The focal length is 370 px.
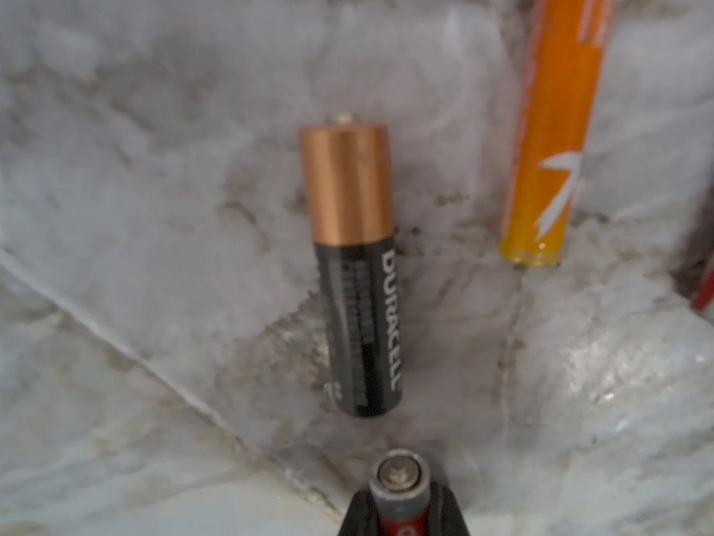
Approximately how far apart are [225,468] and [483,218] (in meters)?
0.090

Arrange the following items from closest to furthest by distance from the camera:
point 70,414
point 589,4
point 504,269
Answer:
point 589,4 → point 504,269 → point 70,414

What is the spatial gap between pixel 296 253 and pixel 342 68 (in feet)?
0.107

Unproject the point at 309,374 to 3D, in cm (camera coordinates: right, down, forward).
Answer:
(-1.0, 2.4, 8.6)

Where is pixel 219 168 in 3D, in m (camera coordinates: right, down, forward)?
(-0.025, -0.017, 0.076)

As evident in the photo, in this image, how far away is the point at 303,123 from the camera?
70 mm

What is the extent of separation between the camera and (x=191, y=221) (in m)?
0.080

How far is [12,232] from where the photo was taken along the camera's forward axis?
9.0 cm

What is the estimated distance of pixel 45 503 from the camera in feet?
0.395

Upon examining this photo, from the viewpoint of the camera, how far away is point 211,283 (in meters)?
0.084

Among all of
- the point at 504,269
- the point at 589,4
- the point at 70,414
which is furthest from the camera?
the point at 70,414

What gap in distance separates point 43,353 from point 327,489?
7.7cm

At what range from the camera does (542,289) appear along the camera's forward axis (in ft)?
0.224

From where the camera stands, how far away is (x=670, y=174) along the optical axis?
0.058 metres

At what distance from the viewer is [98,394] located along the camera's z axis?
101 mm

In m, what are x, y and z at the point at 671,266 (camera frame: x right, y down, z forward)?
(0.059, 0.000, 0.062)

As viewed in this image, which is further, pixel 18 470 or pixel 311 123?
pixel 18 470

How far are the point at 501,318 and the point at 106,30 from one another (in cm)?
8.6

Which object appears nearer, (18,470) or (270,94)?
(270,94)

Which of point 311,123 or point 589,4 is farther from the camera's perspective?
point 311,123

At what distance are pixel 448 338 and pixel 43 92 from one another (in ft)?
0.289

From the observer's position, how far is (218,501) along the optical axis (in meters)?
0.105

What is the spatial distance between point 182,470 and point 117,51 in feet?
0.304
